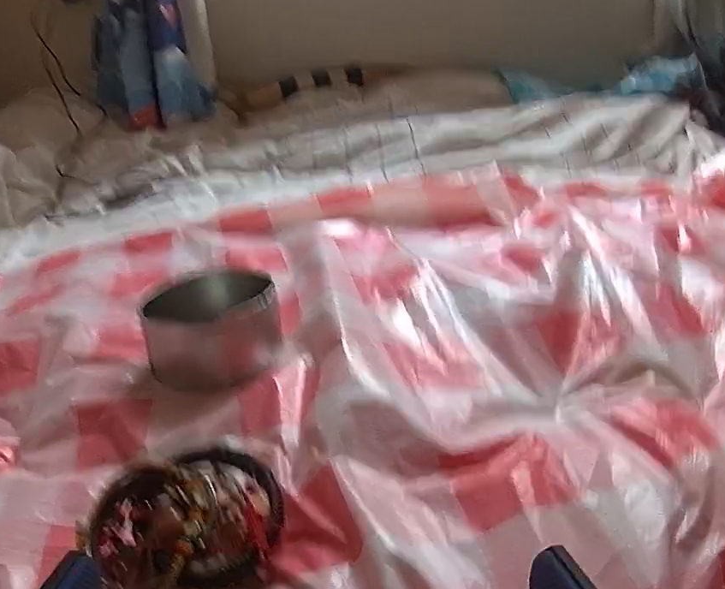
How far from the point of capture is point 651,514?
196 millimetres

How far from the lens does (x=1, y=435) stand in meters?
0.306

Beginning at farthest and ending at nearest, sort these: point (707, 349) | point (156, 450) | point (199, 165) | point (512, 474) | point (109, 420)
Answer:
point (199, 165) → point (707, 349) → point (109, 420) → point (156, 450) → point (512, 474)

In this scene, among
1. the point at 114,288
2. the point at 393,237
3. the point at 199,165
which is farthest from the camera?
the point at 199,165

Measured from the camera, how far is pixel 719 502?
0.195 meters

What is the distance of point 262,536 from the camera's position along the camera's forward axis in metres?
0.201

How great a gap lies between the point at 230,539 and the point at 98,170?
0.873m

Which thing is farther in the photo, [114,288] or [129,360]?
[114,288]

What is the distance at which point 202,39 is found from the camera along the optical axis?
1.012 m

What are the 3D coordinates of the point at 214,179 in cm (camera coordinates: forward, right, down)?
(79.2, -22.5, -18.7)

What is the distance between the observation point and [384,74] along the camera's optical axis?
3.865 ft

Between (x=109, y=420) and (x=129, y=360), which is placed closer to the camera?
(x=109, y=420)

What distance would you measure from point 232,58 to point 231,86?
71 mm

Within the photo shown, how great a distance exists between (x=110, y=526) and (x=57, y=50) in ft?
4.186

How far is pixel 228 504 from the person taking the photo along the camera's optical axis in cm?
21.6

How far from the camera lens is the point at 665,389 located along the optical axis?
291 mm

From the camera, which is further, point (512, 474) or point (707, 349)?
point (707, 349)

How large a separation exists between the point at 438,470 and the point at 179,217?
0.495m

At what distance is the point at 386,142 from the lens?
0.843 meters

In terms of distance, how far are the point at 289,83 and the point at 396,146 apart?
440 millimetres

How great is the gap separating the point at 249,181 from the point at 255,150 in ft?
0.455

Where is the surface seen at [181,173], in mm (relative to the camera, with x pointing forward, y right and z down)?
(858, -302, -219)

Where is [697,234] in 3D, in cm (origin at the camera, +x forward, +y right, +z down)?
(49.3, 36.4, -8.6)
